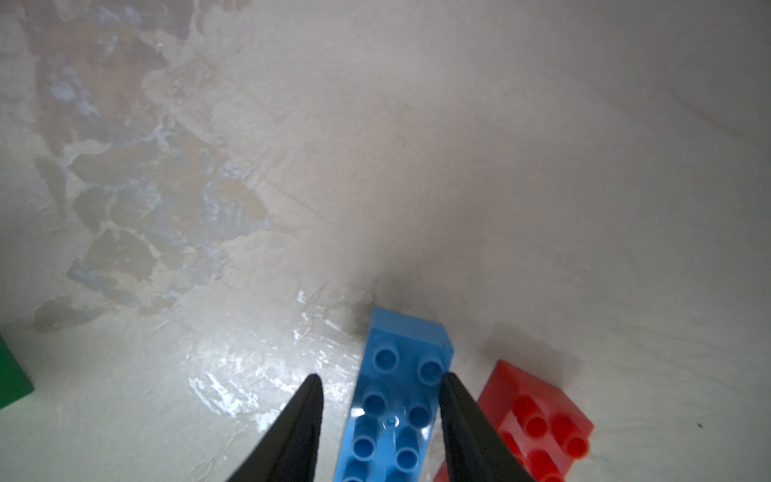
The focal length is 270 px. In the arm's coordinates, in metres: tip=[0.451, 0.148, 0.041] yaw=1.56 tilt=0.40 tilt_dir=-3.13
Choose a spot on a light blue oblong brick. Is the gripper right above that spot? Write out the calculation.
Light blue oblong brick: at (392, 417)
Spot straight below the gripper: (382, 393)
Offset right in the picture ≈ 0.003 m
Offset up in the picture ≈ -0.008 m
Picture right, in the arm's axes = (cos(yaw), sin(yaw)) = (cos(1.56), sin(1.56)) = (0.011, 1.000)
Picture up, in the arm's axes = (-sin(yaw), cos(yaw)) = (-1.000, 0.011)
Move = offset right × picture right + offset up × picture up = 0.003 × (0.011, 1.000) + (-0.008) × (-1.000, 0.011) = (0.008, 0.003) m
Target = tip + move = (0.451, 0.148) + (0.008, 0.003) = (0.459, 0.151) m
Length of the move = √(0.008² + 0.003²) = 0.009 m
Lined up (within 0.02 m)? 0.009 < 0.02, so yes
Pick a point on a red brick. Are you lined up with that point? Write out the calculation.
Red brick: at (538, 417)
Spot straight below the gripper: (382, 393)
Offset right in the picture ≈ 0.056 m
Offset up in the picture ≈ -0.009 m
Picture right, in the arm's axes = (cos(yaw), sin(yaw)) = (cos(1.56), sin(1.56)) = (0.011, 1.000)
Picture up, in the arm's axes = (-sin(yaw), cos(yaw)) = (-1.000, 0.011)
Move = offset right × picture right + offset up × picture up = 0.056 × (0.011, 1.000) + (-0.009) × (-1.000, 0.011) = (0.010, 0.056) m
Target = tip + move = (0.451, 0.148) + (0.010, 0.056) = (0.461, 0.204) m
Length of the move = √(0.010² + 0.056²) = 0.057 m
Lined up (within 0.02 m)? 0.057 ≥ 0.02, so no
